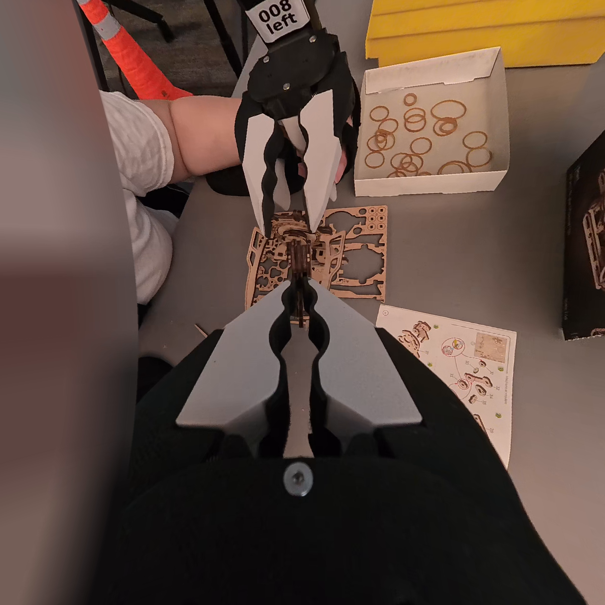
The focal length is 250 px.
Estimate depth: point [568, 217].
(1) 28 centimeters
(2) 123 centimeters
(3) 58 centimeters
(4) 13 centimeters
(1)
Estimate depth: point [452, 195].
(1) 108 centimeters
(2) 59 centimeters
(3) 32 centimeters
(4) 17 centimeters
(3)
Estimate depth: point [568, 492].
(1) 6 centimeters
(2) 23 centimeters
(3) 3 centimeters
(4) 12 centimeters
(2)
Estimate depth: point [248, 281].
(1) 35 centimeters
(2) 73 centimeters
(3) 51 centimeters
(1)
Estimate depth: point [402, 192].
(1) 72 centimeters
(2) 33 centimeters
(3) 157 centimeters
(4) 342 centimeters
(2)
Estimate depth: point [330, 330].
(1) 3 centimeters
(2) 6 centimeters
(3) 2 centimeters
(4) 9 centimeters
(4)
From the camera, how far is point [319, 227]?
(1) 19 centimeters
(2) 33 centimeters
(2)
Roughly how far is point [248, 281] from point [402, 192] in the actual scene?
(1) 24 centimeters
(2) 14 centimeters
(1)
